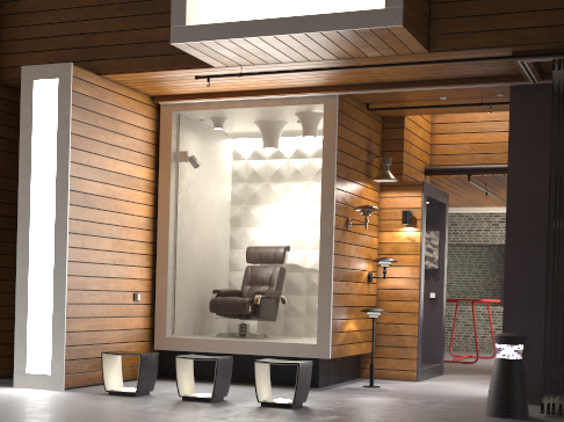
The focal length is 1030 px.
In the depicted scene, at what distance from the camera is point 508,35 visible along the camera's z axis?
8791 millimetres

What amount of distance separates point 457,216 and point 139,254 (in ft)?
32.9

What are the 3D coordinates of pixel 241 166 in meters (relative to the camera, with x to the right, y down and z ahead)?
(-0.50, -0.54, 12.74)

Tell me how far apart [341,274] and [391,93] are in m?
1.93

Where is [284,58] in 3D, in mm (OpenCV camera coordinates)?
(20, -1347, 9325)

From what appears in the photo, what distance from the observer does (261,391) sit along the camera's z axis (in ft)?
28.8

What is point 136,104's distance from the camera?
35.7ft

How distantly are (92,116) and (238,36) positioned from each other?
2108 millimetres

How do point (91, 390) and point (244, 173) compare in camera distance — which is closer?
point (91, 390)

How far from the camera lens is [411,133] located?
40.8 feet

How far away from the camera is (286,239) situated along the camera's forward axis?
12472 mm

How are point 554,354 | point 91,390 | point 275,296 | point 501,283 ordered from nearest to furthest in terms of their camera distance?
point 554,354 < point 91,390 < point 275,296 < point 501,283

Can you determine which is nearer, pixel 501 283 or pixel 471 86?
pixel 471 86

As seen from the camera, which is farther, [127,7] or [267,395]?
[127,7]

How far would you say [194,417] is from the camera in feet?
25.3

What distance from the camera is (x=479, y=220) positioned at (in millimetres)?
19558

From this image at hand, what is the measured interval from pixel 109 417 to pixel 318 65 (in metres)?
3.87

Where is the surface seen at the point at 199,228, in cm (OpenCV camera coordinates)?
(-96, 21, 1187)

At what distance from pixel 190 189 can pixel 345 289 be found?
216cm

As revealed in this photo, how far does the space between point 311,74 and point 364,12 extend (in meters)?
1.77

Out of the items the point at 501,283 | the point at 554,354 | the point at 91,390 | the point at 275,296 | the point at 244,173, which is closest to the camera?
the point at 554,354

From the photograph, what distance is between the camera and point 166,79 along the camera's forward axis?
10300 mm

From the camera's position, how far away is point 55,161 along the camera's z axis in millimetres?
9693
